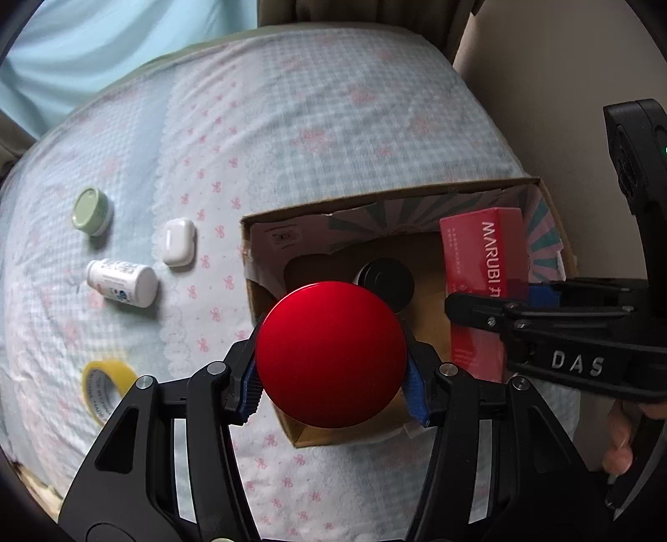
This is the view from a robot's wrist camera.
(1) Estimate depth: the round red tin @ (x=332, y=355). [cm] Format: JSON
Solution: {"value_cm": 8.6}
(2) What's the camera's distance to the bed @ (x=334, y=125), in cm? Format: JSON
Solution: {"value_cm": 32.4}
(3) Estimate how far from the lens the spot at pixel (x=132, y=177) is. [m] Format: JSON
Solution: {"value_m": 0.282}
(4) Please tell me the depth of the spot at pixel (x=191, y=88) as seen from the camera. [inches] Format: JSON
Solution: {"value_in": 13.1}
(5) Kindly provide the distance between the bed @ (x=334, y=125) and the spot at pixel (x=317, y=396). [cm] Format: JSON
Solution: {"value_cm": 35.0}
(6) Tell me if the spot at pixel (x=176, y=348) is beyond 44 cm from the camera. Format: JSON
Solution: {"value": false}
